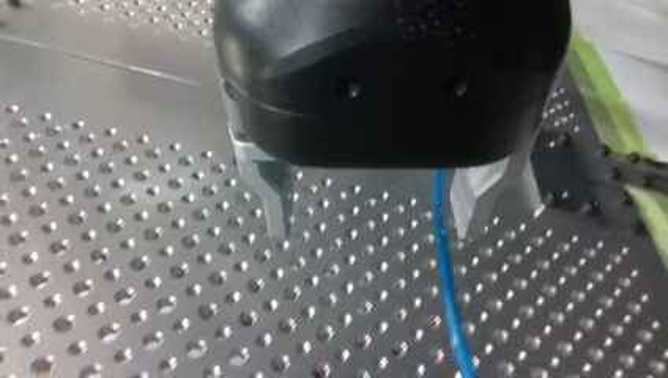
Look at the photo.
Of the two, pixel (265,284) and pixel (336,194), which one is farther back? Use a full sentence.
In terms of distance to the camera, between pixel (265,284) and pixel (336,194) the larger belongs to pixel (336,194).
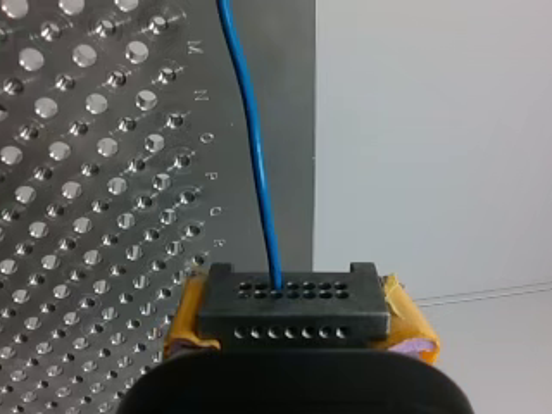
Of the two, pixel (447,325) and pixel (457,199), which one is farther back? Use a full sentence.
In terms of distance to the camera, between pixel (447,325) and pixel (457,199) the larger belongs to pixel (447,325).
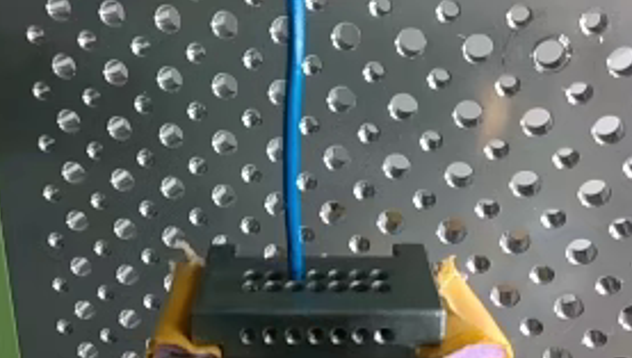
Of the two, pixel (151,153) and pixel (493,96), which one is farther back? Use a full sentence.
In terms of distance to the camera, between pixel (151,153) and pixel (493,96) the larger belongs to pixel (151,153).
